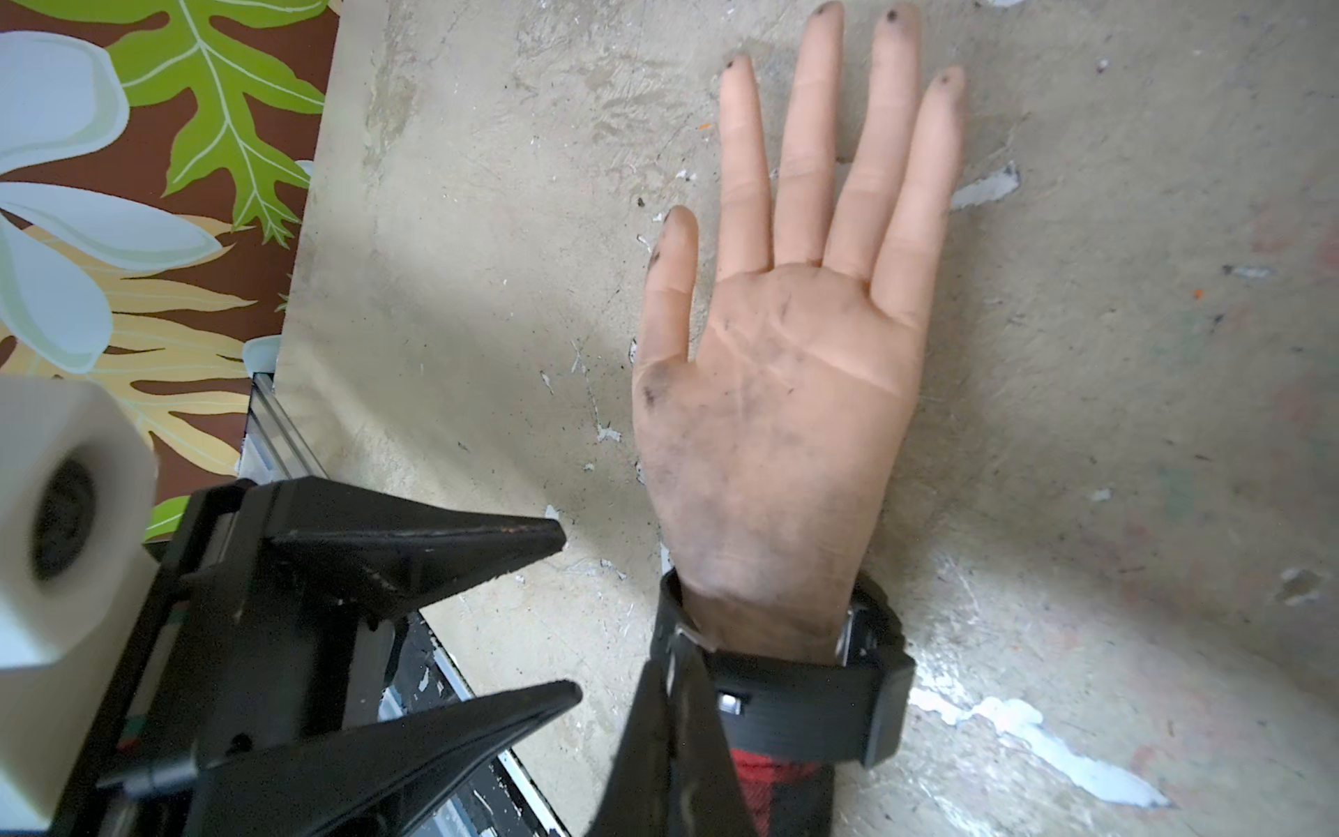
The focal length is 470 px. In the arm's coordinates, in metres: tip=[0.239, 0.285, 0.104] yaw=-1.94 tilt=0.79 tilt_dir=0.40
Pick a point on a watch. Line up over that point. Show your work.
Watch: at (812, 702)
Going straight down, the gripper lands at: (754, 626)
Error right in the picture: about 0.016 m
Error up in the picture: about -0.013 m
Picture right, in the arm's axes = (cos(yaw), sin(yaw)) = (cos(-1.94), sin(-1.94)) = (-0.361, -0.933)
Picture up, in the arm's axes = (-sin(yaw), cos(yaw)) = (0.933, -0.361)
Move = error right * picture right + error up * picture up = 0.016 * (-0.361, -0.933) + (-0.013) * (0.933, -0.361) = (-0.018, -0.010) m
Target = tip + move = (0.239, 0.285) + (-0.018, -0.010) = (0.221, 0.275) m
Distance to move = sqrt((-0.018)^2 + (-0.010)^2) = 0.021 m
Lined up before the move (within 0.02 m)? 0.021 >= 0.02, so no
